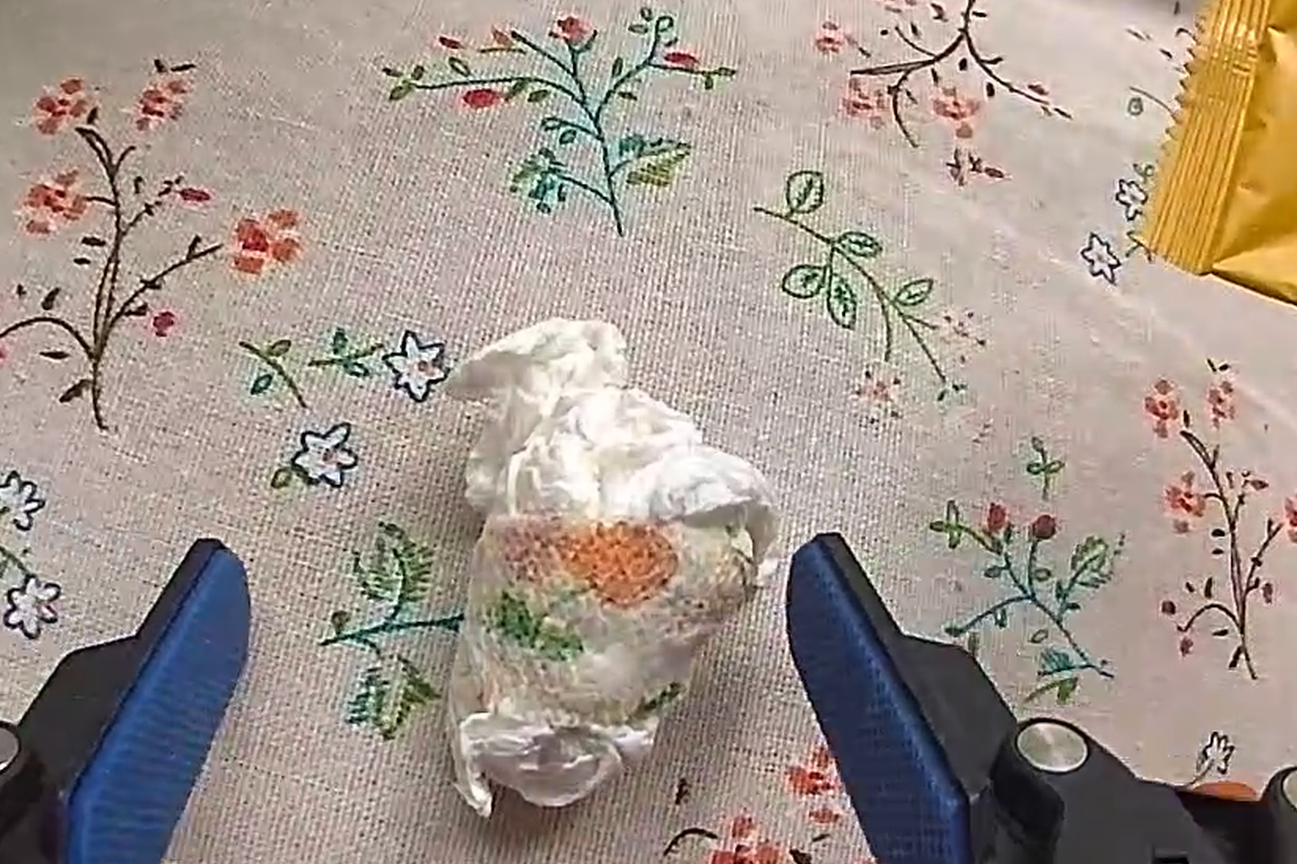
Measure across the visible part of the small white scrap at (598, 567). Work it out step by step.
Physical size ≈ 3.6 cm
Edges: (472, 567), (774, 568)
Size in the image = √((774 - 472)² + (568 - 567)²) = 302 px
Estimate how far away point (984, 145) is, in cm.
16.5
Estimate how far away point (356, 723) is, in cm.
11.7
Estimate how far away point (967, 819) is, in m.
0.068
